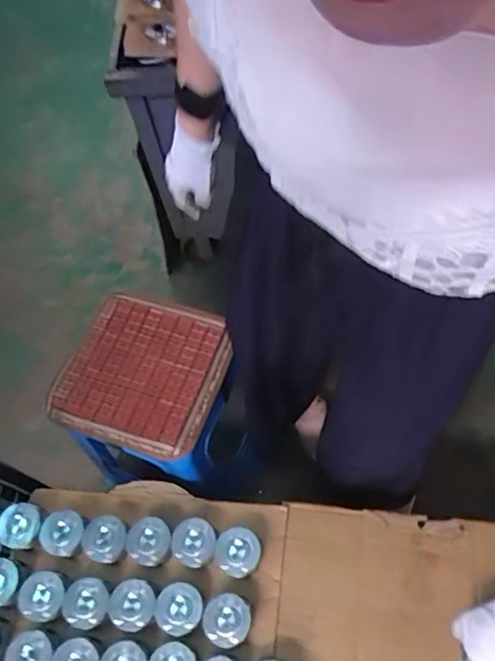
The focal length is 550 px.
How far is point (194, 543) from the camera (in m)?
0.91
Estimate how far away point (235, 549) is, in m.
0.90
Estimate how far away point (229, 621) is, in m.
0.86
